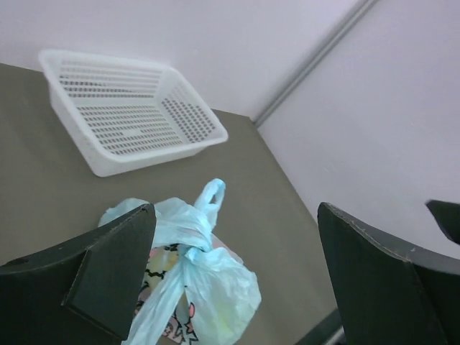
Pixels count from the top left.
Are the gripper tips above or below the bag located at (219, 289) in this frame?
Above.
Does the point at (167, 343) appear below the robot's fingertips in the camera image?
Yes.
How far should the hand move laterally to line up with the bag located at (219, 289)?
Left: 2.0 cm.
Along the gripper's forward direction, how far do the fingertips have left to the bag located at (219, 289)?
~4.1 cm.
